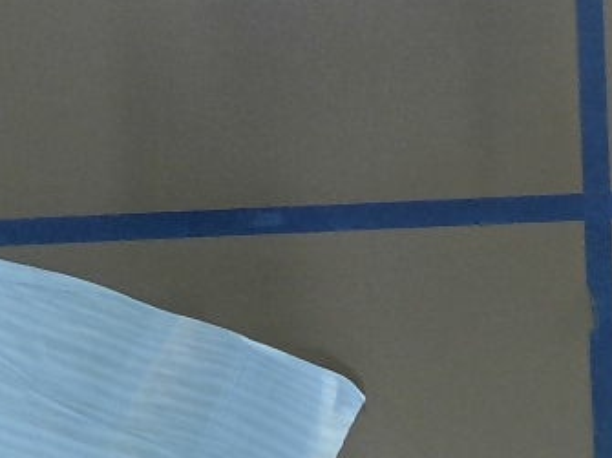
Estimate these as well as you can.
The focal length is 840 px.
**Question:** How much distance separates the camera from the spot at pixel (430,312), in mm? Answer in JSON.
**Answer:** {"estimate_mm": 310}

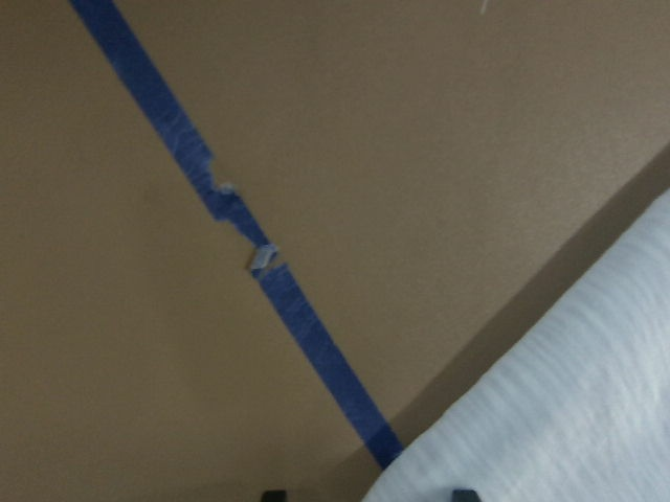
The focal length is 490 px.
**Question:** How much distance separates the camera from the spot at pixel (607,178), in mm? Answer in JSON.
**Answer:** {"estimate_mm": 168}

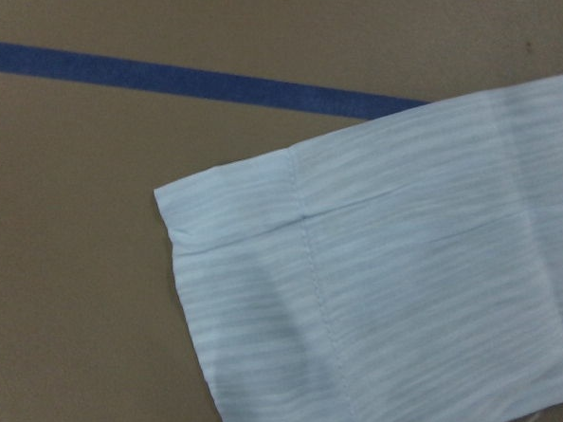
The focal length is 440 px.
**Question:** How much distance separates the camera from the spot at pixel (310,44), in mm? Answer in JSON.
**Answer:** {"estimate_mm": 162}

